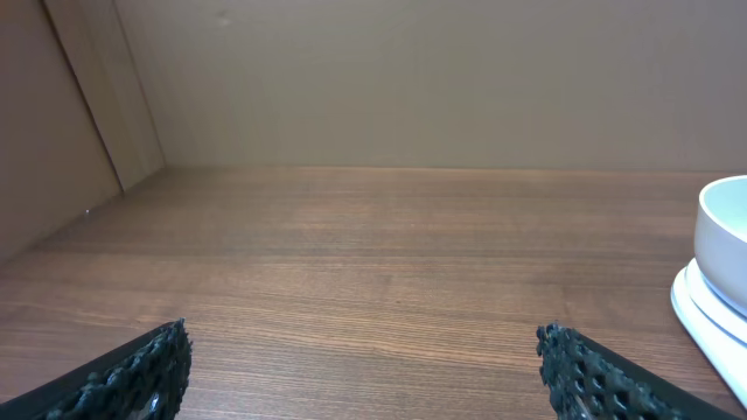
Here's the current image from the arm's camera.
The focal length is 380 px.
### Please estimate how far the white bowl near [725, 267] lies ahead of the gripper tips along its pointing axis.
145 mm in the pointing direction.

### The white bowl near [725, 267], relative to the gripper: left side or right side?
My answer: right.

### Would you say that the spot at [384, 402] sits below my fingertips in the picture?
Yes.

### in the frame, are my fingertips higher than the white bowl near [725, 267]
No.

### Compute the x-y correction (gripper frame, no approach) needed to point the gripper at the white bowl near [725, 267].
It's 242 mm to the right and 76 mm down in the gripper's frame.

